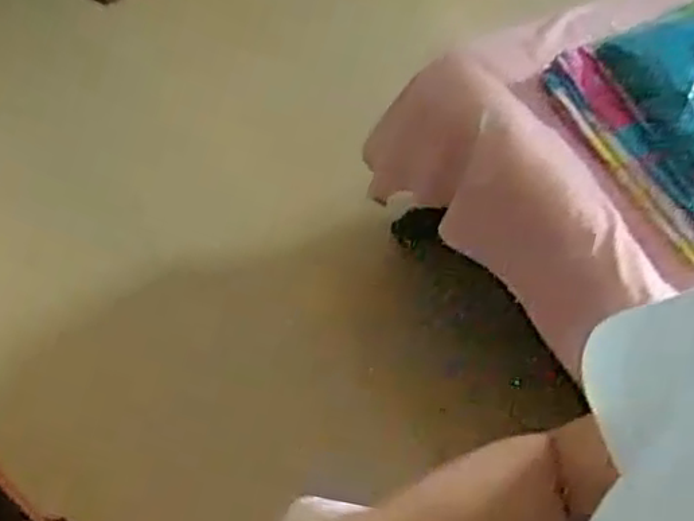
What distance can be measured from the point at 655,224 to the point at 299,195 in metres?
0.578

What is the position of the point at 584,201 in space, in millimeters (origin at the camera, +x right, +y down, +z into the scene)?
(284, -71, 1059)

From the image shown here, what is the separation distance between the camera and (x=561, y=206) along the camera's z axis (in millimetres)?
1054

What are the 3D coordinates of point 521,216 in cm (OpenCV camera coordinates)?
(20.6, -5.3, 104.3)

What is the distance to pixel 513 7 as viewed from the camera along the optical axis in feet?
4.330

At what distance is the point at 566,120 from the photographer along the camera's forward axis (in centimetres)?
112.6

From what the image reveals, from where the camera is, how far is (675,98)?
43.63 inches

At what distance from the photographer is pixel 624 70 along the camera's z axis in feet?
3.728

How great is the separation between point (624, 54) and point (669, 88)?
0.244ft

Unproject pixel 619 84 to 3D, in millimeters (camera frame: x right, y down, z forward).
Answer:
(346, -226, 1131)

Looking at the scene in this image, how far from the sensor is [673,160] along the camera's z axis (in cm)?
108.5

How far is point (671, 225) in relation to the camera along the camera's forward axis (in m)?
1.058

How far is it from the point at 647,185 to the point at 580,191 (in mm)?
83

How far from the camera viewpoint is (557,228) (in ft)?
3.435

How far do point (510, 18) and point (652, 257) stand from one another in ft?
1.595

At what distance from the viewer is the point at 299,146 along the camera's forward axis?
4.529ft
